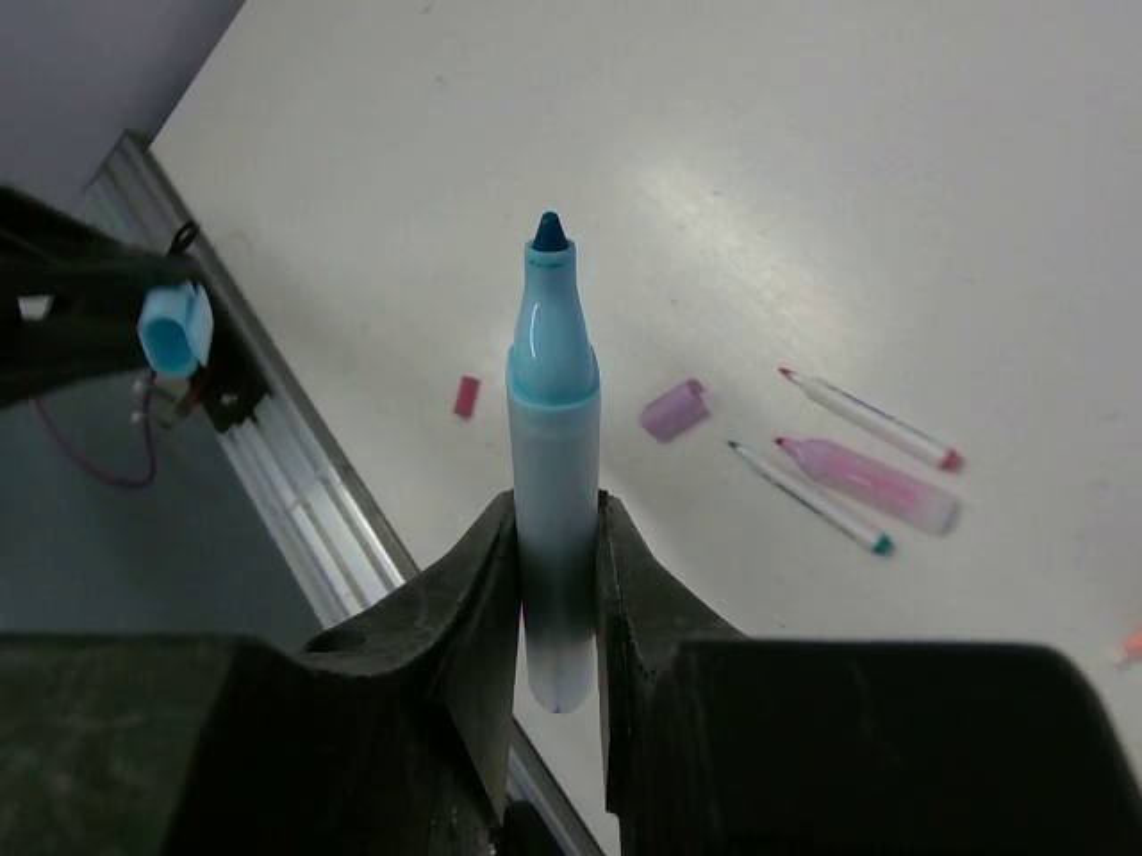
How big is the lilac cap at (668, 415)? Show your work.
Real size ≈ 4.2 cm
Edge pixels: (646, 430), (701, 394)
Size in the image = √((701 - 646)² + (430 - 394)²) = 66 px
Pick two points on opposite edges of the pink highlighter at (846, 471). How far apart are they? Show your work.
Real size ≈ 10.7 cm
Edge pixels: (776, 439), (953, 519)
Size in the image = √((953 - 776)² + (519 - 439)²) = 194 px
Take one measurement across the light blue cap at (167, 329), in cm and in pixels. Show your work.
Real size ≈ 2.7 cm
Edge pixels: (138, 329), (213, 329)
Size in the image = 213 - 138 = 75 px
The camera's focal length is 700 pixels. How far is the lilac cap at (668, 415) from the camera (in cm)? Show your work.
Distance = focal length × real size / size in the image = 700 × 4.2 / 66 = 44.5 cm
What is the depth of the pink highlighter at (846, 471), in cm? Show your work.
Distance = focal length × real size / size in the image = 700 × 10.7 / 194 = 38.6 cm
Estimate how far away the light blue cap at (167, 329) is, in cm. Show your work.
Distance = focal length × real size / size in the image = 700 × 2.7 / 75 = 25.2 cm
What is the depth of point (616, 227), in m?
0.502
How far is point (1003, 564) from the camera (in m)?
0.378
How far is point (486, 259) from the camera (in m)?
0.548
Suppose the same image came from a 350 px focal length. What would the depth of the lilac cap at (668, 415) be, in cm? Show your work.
Distance = focal length × real size / size in the image = 350 × 4.2 / 66 = 22.3 cm
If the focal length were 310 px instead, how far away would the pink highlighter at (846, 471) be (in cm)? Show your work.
Distance = focal length × real size / size in the image = 310 × 10.7 / 194 = 17.1 cm
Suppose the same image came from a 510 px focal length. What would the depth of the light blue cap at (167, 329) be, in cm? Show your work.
Distance = focal length × real size / size in the image = 510 × 2.7 / 75 = 18.4 cm
